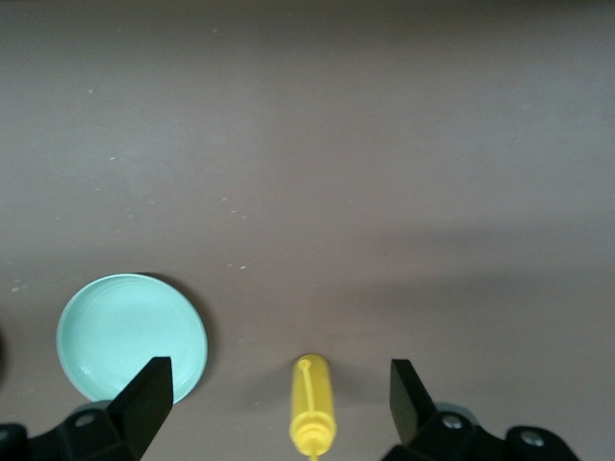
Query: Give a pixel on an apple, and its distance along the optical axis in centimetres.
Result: no apple in view
Query: Locate the yellow squeeze bottle with one point.
Result: (313, 408)
